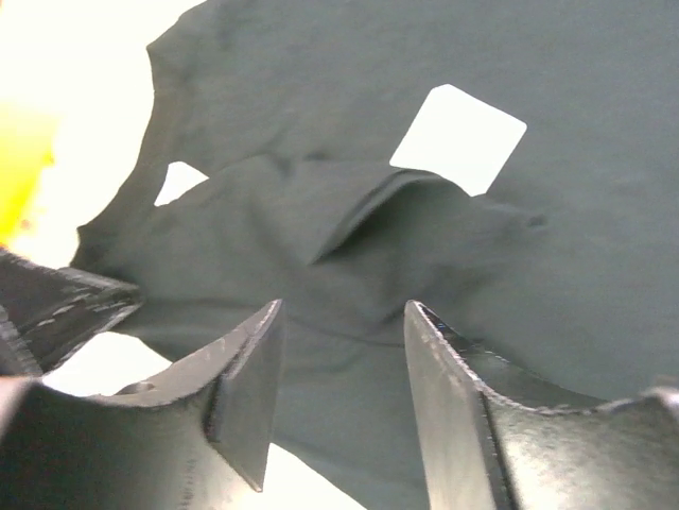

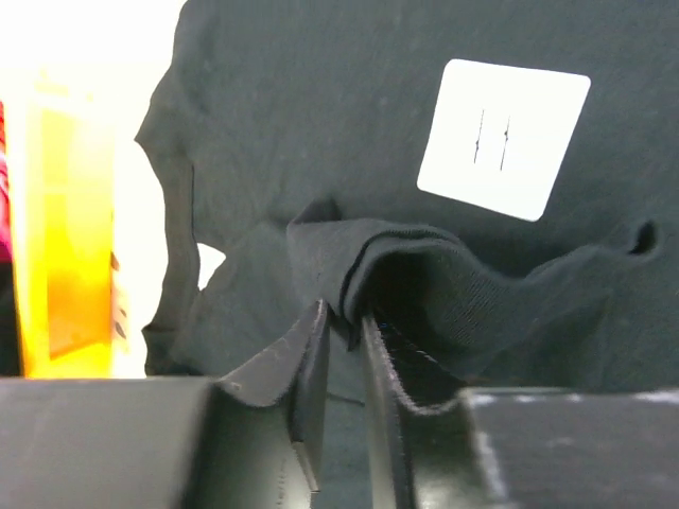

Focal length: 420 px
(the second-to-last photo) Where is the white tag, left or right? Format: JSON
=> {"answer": "right"}
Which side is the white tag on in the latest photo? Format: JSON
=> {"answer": "right"}
